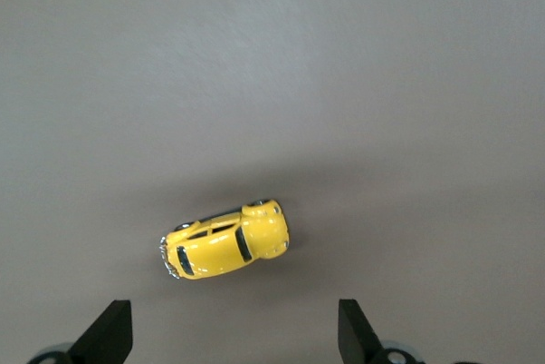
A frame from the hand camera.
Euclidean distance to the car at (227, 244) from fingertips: 0.114 meters
